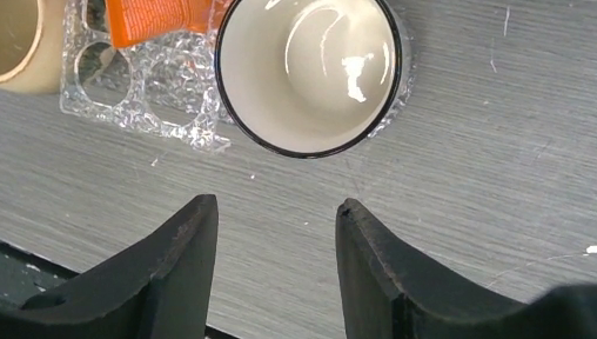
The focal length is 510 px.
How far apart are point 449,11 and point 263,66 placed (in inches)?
4.63

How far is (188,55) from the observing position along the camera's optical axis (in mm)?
265

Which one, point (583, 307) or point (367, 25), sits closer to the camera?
point (583, 307)

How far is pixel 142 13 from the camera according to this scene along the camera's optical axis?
207 millimetres

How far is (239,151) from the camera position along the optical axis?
1.183 feet

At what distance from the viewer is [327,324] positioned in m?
0.37

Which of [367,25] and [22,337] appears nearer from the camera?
[22,337]

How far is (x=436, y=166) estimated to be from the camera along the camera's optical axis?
0.33 meters

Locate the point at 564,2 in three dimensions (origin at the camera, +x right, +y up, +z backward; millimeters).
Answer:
(150, 94, -285)

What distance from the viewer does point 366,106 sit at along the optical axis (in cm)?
32.1

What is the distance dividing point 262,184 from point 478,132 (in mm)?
148

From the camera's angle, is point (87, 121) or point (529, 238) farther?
point (87, 121)

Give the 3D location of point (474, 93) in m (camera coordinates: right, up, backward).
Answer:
(0.106, 0.046, -0.309)

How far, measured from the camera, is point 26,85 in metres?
0.30

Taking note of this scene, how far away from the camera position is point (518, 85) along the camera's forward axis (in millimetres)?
301

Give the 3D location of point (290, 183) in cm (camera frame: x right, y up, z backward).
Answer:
(-0.6, -0.9, -35.5)

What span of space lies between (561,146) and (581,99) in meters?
0.03

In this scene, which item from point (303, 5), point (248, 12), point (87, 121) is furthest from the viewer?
point (87, 121)

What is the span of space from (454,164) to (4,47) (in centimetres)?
30.2

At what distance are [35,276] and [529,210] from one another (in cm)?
39.6

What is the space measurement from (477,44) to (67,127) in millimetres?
308

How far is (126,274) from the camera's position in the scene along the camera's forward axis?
0.282ft

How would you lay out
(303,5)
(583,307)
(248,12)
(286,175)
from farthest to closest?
(286,175), (303,5), (248,12), (583,307)
